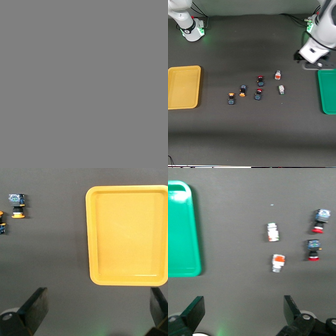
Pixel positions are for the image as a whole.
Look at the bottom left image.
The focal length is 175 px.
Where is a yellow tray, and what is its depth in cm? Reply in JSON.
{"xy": [128, 189], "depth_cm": 51.9}
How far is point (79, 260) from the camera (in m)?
0.62
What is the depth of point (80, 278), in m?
0.64
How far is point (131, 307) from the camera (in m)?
0.65
